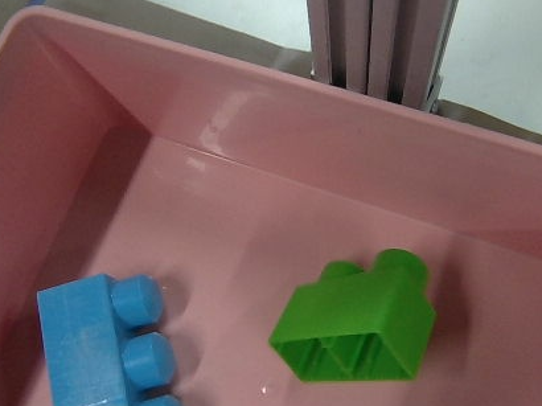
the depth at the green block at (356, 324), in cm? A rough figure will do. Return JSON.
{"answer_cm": 27}
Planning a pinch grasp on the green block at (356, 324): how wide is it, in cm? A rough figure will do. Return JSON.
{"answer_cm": 7}
